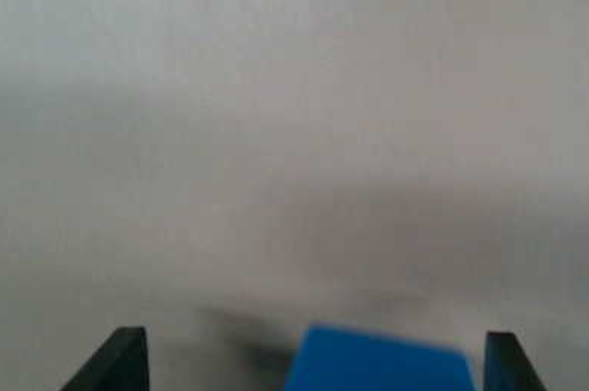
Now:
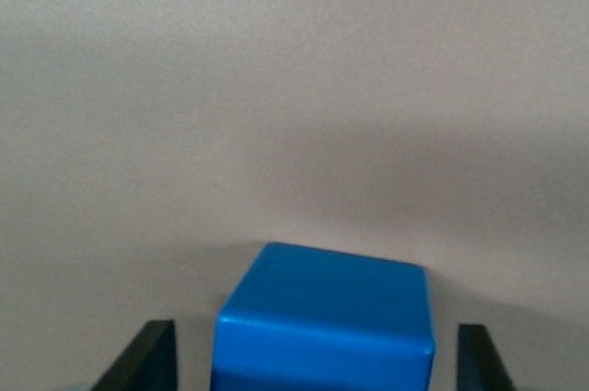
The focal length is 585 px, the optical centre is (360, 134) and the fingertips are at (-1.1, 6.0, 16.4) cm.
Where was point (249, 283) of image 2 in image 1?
[301, 369]
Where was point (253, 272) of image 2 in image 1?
[303, 358]
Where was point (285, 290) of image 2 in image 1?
[335, 378]
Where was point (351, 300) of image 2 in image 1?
[400, 387]
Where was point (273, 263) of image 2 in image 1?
[320, 349]
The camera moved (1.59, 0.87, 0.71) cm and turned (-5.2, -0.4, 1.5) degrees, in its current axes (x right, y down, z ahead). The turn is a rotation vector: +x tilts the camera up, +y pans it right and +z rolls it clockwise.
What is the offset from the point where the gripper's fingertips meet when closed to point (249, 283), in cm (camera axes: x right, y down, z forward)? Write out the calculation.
Match in image 1: (301, 369)
Lens distortion: small
With the camera's turn undone = (301, 369) rotated by (5.2, 0.4, -1.5) degrees = (312, 311)
Parallax in x = 312 - 249 = 63 px
Pixels from centre = 312 - 360 = -48 px
Depth = (focal length * move right - pixels from centre * move ahead) / parallax = (585 * 1.59 - (-48) * 0.71) / 63 = (930.15 - (-34.08)) / 63 = 964.23 / 63 = 15.3 cm
Right of the camera = (x - centre x) * depth / focal length = (249 - 360) * 15.3 / 585 = -2.9 cm
Down from the camera = (y - centre y) * depth / focal length = (283 - 134) * 15.3 / 585 = 3.9 cm
Offset = (right, down, depth) - fingertips = (-2.9, 3.9, 15.3) - (-1.1, 6.0, 16.4) = (-1.8, -2.1, -1.1) cm
Between the fingers? no
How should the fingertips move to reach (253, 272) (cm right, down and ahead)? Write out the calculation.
Match in image 1: (303, 358)
Lens distortion: small
With the camera's turn undone = (303, 358) rotated by (5.2, 0.4, -1.5) degrees = (314, 300)
Parallax in x = 314 - 253 = 61 px
Pixels from centre = 314 - 360 = -46 px
Depth = (focal length * move right - pixels from centre * move ahead) / parallax = (585 * 1.59 - (-46) * 0.71) / 61 = (930.15 - (-32.66)) / 61 = 962.81 / 61 = 15.8 cm
Right of the camera = (x - centre x) * depth / focal length = (253 - 360) * 15.8 / 585 = -2.9 cm
Down from the camera = (y - centre y) * depth / focal length = (272 - 134) * 15.8 / 585 = 3.7 cm
Offset = (right, down, depth) - fingertips = (-2.9, 3.7, 15.8) - (-1.1, 6.0, 16.4) = (-1.8, -2.3, -0.6) cm
Between the fingers? no
